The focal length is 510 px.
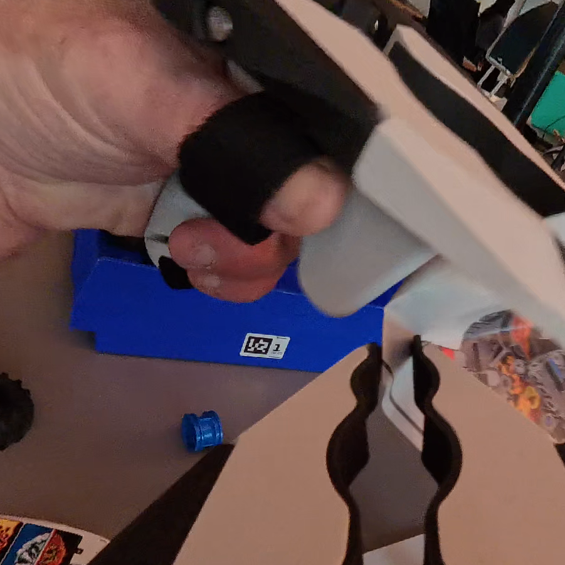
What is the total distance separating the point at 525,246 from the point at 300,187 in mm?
53

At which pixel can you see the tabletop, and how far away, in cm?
(106, 444), 38.7 cm

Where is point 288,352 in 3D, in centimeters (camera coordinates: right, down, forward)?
(0.9, 7.0, 49.4)

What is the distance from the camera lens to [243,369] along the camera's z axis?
19.49 inches

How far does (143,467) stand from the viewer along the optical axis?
1.241 feet

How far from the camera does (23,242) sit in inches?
8.38

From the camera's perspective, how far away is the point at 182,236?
171 millimetres

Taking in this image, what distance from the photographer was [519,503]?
70 millimetres

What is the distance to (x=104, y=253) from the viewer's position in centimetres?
45.1

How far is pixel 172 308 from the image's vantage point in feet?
1.425

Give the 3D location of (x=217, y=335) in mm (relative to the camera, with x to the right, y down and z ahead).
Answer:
(-53, 51, 465)

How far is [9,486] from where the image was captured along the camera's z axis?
34.4 centimetres
